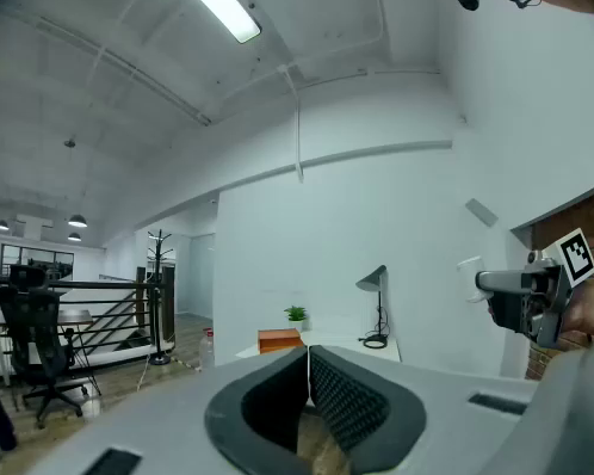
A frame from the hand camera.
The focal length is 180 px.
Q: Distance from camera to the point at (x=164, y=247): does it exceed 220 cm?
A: yes
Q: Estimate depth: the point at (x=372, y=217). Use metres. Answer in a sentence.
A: The point at (x=372, y=217) lies at roughly 1.257 m from the camera.
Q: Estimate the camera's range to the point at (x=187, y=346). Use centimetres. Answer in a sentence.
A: The point at (x=187, y=346) sits 249.3 cm from the camera.
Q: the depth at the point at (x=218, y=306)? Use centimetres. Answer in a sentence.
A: The point at (x=218, y=306) has a depth from the camera of 174.1 cm.
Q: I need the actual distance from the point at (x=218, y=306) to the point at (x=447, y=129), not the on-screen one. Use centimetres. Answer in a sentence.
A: The distance from the point at (x=218, y=306) to the point at (x=447, y=129) is 266.1 cm.
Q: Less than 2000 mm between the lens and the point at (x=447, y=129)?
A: yes
